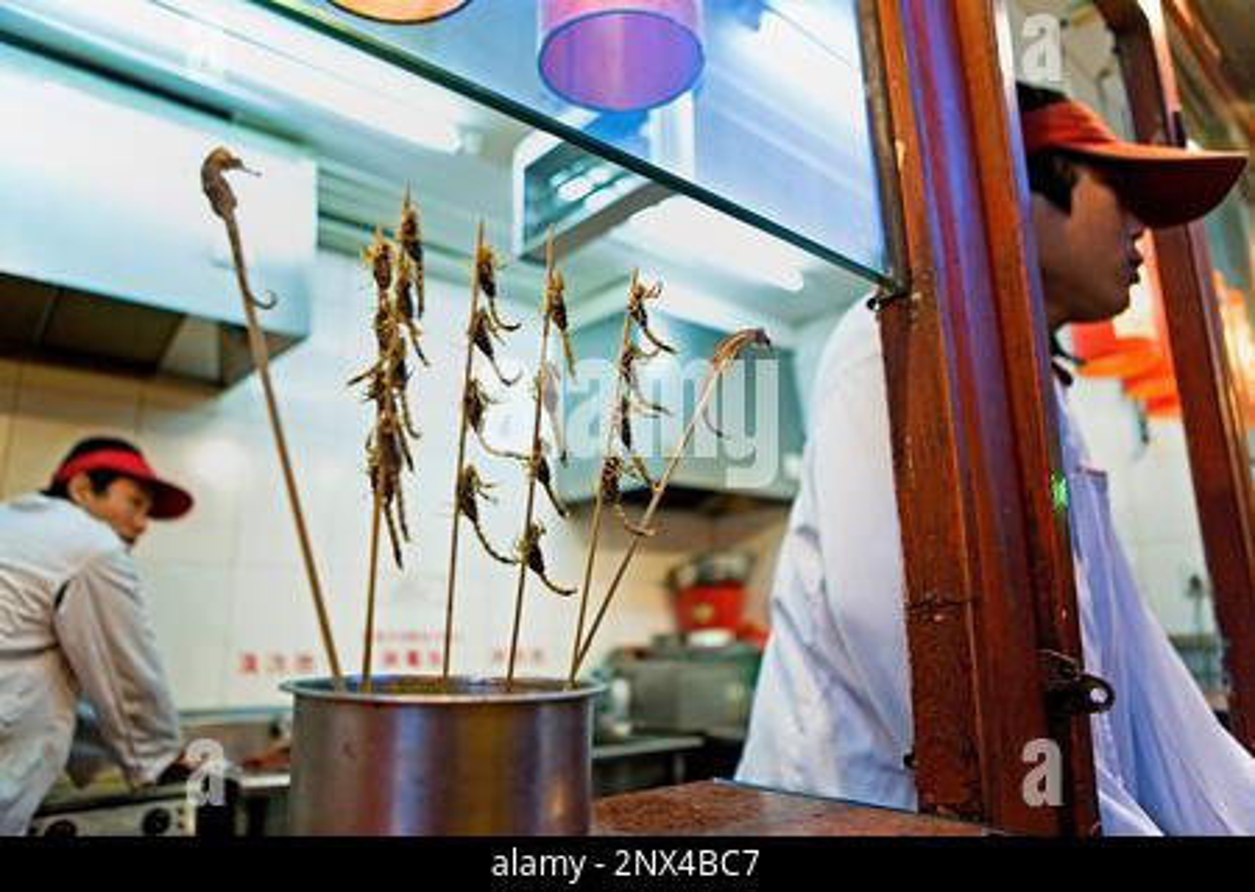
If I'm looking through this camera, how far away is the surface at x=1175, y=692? 873 millimeters
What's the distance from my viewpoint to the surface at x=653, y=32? 643 millimeters
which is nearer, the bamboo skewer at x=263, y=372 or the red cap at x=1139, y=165 the bamboo skewer
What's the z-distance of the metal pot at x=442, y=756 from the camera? 425 millimeters
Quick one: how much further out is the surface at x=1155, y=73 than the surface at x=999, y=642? 537 millimeters
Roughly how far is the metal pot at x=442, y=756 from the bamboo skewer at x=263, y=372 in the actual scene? 200 millimeters
